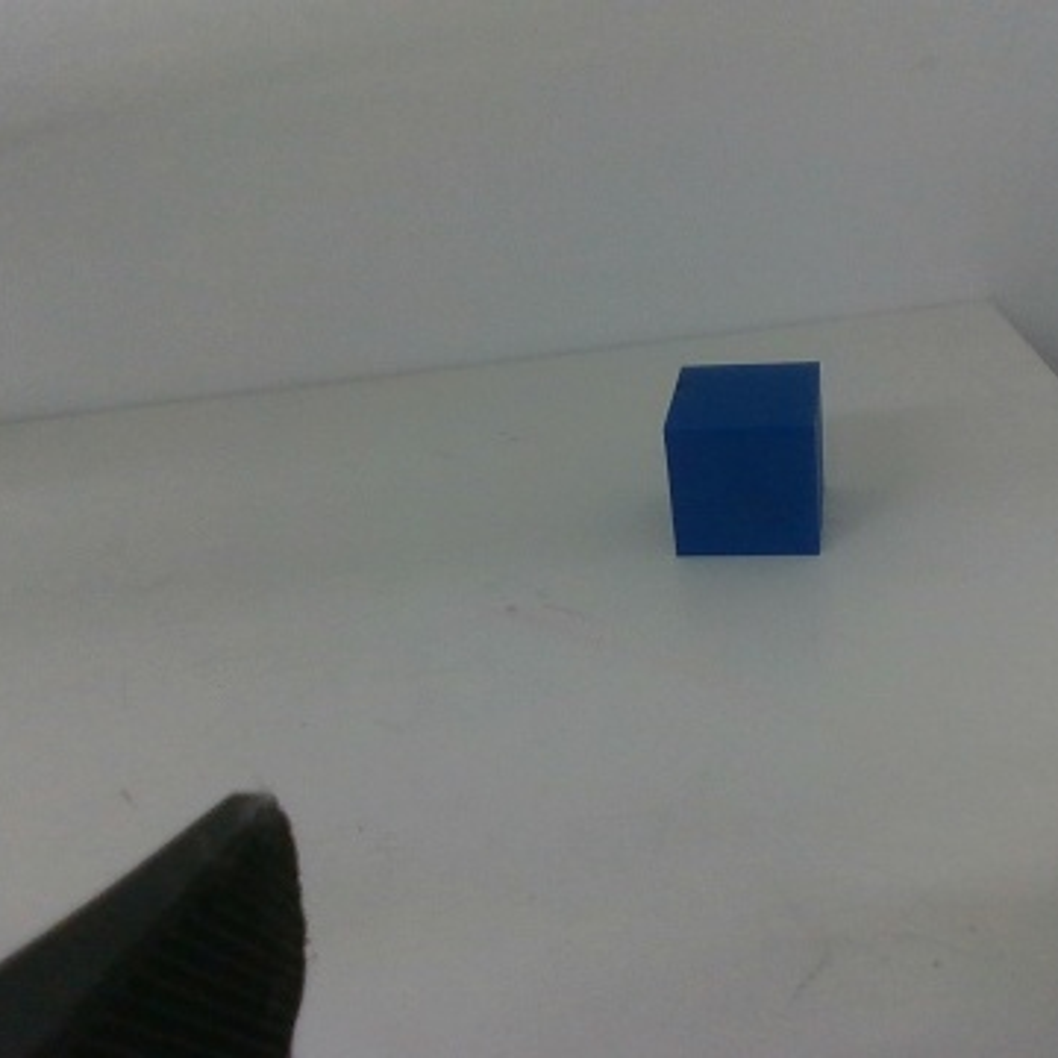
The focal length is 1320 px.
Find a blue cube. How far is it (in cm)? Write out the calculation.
Location: (742, 459)
Endpoints: (742, 366), (746, 554)
Apparent size = √((746 - 742)² + (554 - 366)²) = 188 px
Physical size ≈ 6.6 cm
Depth = focal length × physical size / apparent size = 1320 × 6.6 / 188 = 46.3 cm
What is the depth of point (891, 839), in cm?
32.8
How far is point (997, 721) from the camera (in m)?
0.36
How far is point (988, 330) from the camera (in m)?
0.60
